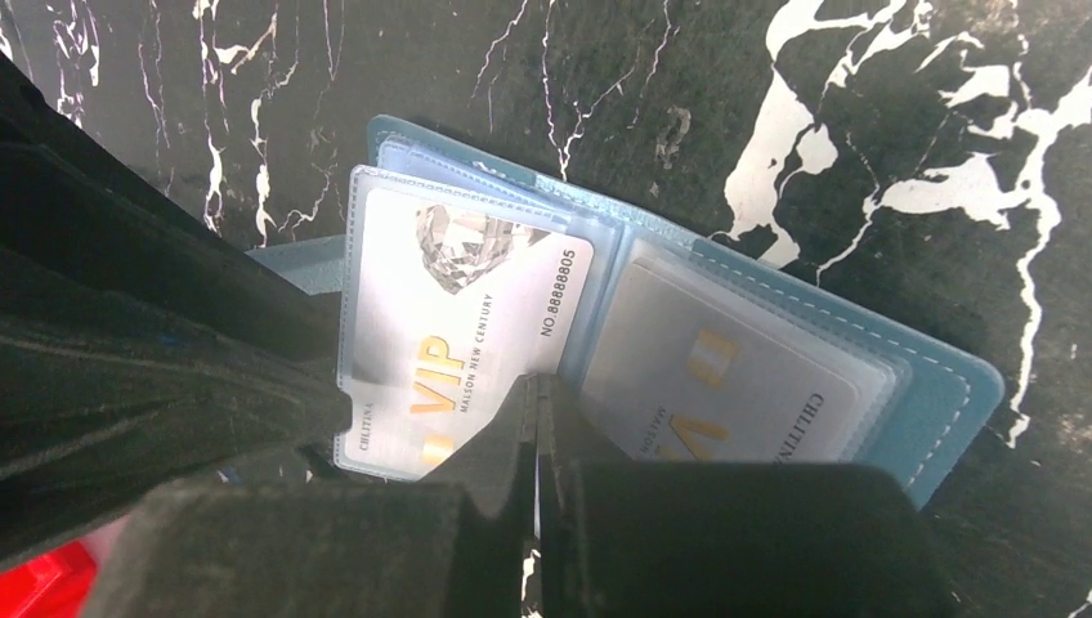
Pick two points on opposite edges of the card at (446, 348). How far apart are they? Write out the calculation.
Actual size ~ 5.3 cm
Edge pixels: (354, 325), (546, 373)
Apparent size = sqrt((546 - 354)**2 + (373 - 325)**2) = 198 px
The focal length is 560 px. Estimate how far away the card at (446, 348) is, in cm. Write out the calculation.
Depth = focal length * actual size / apparent size = 560 * 5.3 / 198 = 15.0 cm
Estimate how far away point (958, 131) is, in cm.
9.2
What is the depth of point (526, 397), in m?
0.122
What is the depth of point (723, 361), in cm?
11.9
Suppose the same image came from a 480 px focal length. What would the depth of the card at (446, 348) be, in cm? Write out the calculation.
Depth = focal length * actual size / apparent size = 480 * 5.3 / 198 = 12.8 cm
